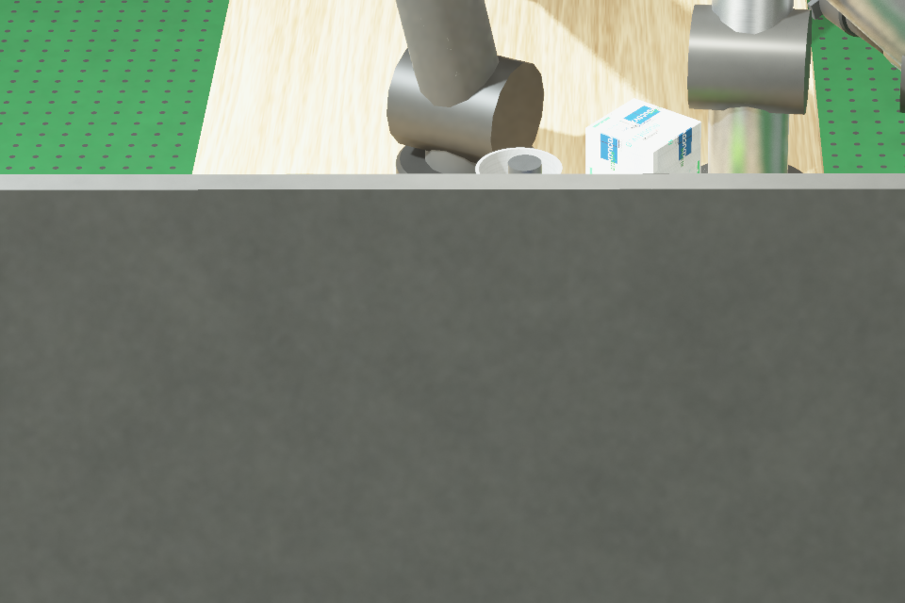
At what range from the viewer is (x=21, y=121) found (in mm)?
5044

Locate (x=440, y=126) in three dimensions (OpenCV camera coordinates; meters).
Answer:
(-0.011, -0.164, 3.349)

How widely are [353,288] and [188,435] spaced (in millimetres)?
158

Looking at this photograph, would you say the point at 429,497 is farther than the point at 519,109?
No

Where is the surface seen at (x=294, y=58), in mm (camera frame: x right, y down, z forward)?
(-163, -250, 3682)

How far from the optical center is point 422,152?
11.250 ft

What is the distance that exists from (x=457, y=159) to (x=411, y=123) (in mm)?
56

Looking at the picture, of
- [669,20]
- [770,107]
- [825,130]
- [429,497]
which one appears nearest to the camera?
[429,497]

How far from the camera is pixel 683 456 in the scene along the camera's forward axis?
2.322 metres

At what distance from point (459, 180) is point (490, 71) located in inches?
43.42

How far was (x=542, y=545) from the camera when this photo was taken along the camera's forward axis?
7.750 feet

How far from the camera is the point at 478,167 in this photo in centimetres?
327.8

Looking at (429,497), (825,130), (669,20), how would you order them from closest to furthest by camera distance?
(429,497)
(669,20)
(825,130)

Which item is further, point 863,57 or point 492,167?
point 863,57

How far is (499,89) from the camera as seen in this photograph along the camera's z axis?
3322 mm

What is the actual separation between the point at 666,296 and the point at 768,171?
1065 millimetres

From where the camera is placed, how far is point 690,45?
3.245 meters

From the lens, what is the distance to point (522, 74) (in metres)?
3.353

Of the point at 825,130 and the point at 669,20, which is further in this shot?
the point at 825,130

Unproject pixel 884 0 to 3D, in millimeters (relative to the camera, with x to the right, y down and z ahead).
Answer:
(395, -275, 3267)

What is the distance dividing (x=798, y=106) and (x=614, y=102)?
363mm

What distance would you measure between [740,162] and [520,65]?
0.227 metres

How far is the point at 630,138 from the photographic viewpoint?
3.071 m
